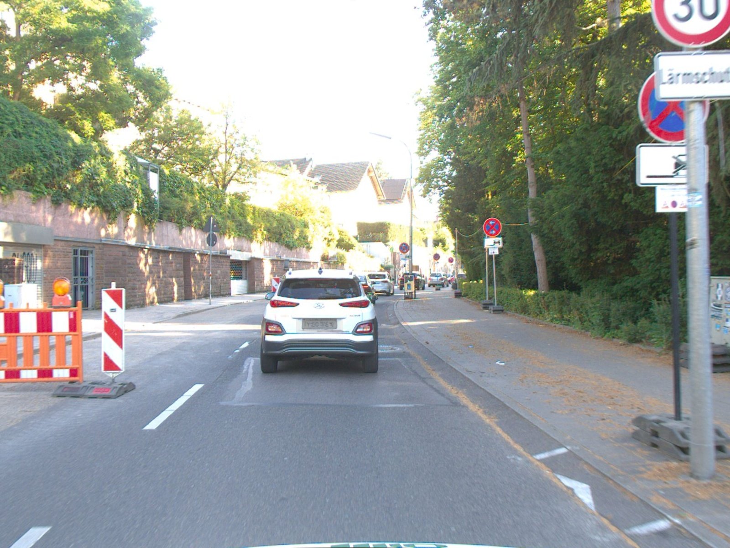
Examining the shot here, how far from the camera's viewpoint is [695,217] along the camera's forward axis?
12.6 meters

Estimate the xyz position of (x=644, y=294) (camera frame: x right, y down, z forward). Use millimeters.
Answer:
(5671, 390, 15058)

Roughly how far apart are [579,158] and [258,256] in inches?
1481

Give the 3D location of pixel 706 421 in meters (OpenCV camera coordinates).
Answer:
(3.09, 1.28, 6.76)

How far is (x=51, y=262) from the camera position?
23.4m

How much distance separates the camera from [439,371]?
37.9 ft

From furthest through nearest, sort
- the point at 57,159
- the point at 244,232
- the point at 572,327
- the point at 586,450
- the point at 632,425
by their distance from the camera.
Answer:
the point at 244,232 > the point at 57,159 > the point at 572,327 > the point at 632,425 > the point at 586,450

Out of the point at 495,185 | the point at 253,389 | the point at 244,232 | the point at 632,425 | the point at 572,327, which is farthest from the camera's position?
the point at 244,232

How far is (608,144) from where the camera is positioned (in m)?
13.1

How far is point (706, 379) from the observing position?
9.42 metres

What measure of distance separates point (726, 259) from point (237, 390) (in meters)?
8.18

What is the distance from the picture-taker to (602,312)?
15.2 m

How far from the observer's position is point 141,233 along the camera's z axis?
3120cm

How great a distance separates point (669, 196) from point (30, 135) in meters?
18.5

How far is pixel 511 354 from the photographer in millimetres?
12638

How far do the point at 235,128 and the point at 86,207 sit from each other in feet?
77.6

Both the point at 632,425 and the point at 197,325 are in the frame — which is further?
the point at 197,325

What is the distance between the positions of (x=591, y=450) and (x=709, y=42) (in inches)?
123

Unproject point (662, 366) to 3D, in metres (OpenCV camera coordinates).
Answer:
(4.24, 1.26, 10.61)

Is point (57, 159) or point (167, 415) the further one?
point (57, 159)

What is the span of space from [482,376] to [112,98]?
21.7 meters

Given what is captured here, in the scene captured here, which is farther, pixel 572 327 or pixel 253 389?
pixel 572 327

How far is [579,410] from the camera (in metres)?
7.74
